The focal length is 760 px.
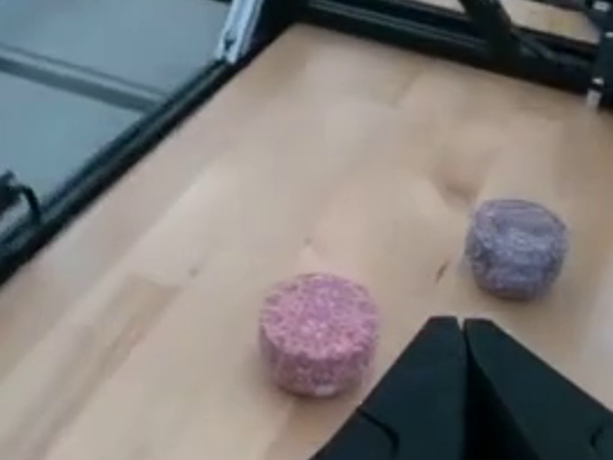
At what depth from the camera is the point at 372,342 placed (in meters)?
0.387

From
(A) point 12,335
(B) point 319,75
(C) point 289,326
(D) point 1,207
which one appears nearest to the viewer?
(C) point 289,326

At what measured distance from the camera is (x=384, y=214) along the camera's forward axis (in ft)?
1.708

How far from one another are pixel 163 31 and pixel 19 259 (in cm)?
204.4

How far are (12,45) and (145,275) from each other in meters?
2.034

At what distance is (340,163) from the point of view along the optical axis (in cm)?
56.6

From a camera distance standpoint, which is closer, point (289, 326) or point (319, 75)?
point (289, 326)

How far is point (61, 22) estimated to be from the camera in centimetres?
239.5

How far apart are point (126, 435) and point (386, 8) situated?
1.677 feet

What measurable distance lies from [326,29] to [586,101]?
26.0 centimetres

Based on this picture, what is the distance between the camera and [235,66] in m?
0.669

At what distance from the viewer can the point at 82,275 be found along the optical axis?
1.523 ft

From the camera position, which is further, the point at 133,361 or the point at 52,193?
the point at 52,193

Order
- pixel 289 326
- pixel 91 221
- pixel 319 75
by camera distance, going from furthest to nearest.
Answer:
1. pixel 319 75
2. pixel 91 221
3. pixel 289 326

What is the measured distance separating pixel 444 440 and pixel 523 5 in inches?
31.60

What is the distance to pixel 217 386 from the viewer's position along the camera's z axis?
0.404 m

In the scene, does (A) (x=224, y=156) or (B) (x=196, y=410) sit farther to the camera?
(A) (x=224, y=156)

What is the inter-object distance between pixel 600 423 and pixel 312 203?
1.507 feet

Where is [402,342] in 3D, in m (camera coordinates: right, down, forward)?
(0.056, 0.065, 0.431)

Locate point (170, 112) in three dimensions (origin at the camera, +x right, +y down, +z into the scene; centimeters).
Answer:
(-10.3, -9.1, 59.9)

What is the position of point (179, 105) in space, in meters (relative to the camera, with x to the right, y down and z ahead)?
(-0.098, -0.098, 0.609)

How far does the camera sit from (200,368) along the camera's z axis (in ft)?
1.357

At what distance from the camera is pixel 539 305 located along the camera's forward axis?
1.499 feet
